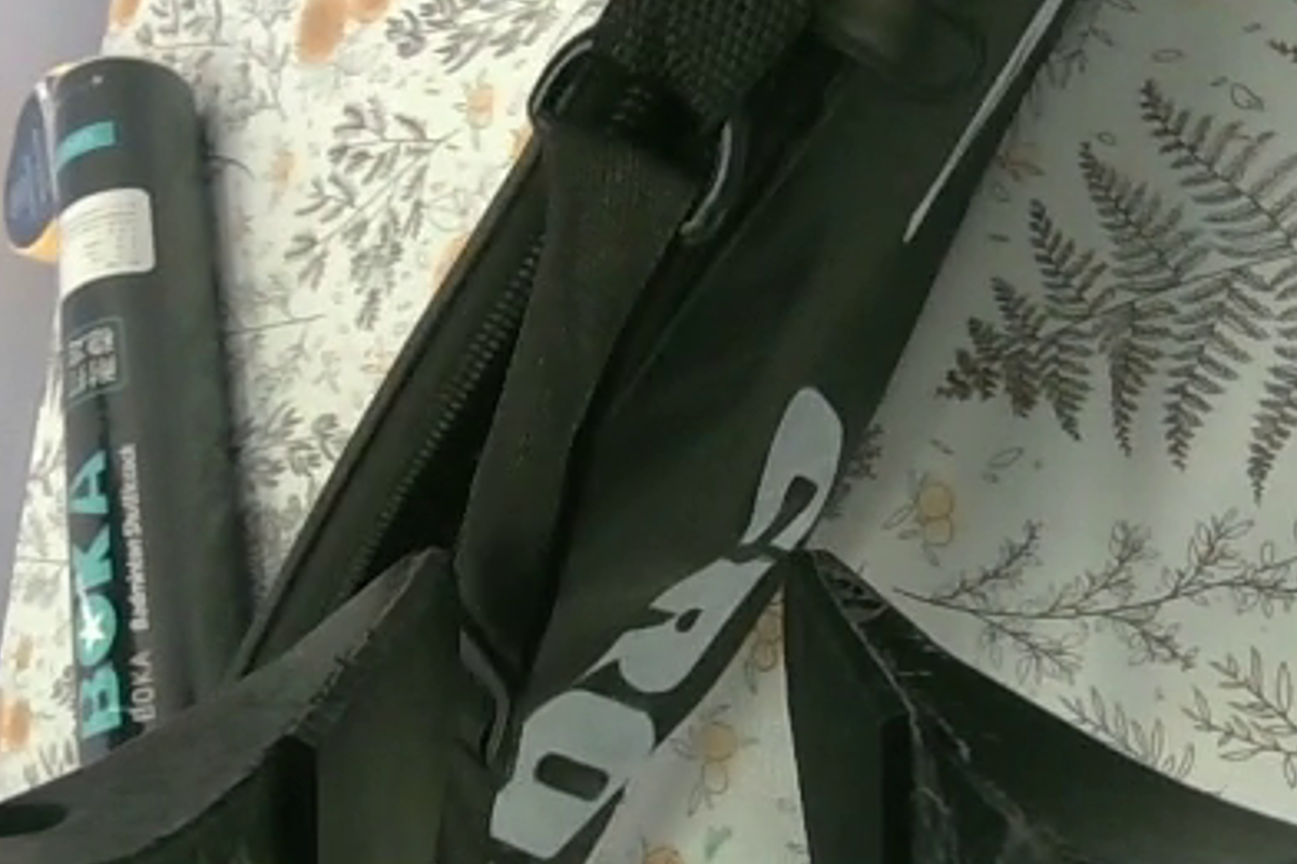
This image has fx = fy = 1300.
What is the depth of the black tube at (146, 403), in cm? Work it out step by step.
Real size ≈ 6.6 cm
Opposite edges: (64, 411), (225, 396)
Size in pixels = √((225 − 64)² + (411 − 396)²) = 162 px
Distance = focal length × real size / size in pixels = 1300 × 6.6 / 162 = 53.0 cm
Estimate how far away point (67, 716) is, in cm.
65.1
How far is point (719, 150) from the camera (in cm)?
16.1
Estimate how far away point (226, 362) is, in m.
0.588
